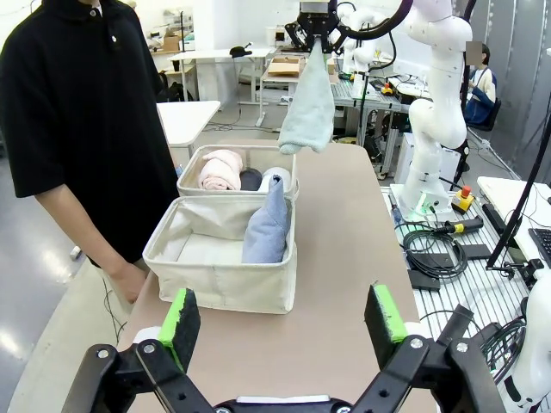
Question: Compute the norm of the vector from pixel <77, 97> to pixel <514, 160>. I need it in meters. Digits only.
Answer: 4.129

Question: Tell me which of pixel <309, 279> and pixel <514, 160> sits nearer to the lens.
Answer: pixel <309, 279>

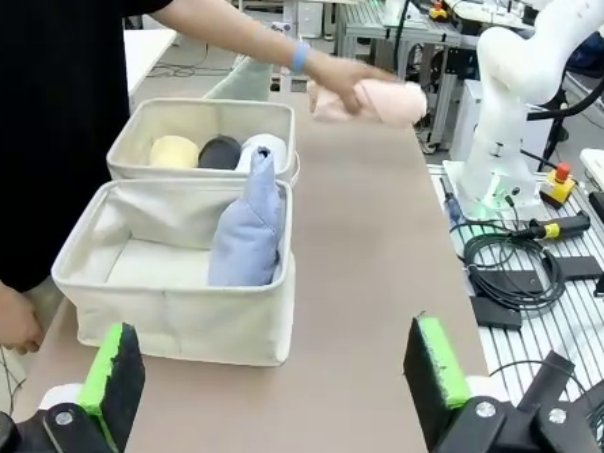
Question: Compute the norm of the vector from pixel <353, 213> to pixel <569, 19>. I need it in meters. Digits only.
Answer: 0.583

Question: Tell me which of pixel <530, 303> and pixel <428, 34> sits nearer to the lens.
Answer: pixel <530, 303>

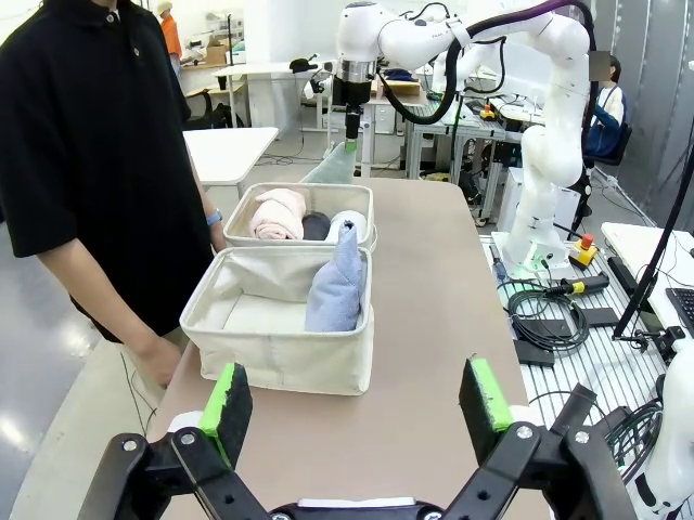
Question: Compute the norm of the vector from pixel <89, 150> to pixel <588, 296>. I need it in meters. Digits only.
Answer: 1.229

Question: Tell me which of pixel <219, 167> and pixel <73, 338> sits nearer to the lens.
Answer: pixel <219, 167>

